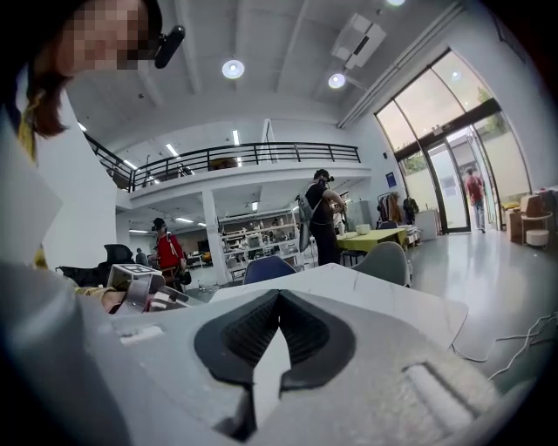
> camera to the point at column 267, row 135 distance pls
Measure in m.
about 4.5 m
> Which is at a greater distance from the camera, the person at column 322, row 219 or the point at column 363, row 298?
the person at column 322, row 219
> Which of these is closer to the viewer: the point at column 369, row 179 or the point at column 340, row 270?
the point at column 340, row 270
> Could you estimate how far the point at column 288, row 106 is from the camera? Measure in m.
about 3.7 m
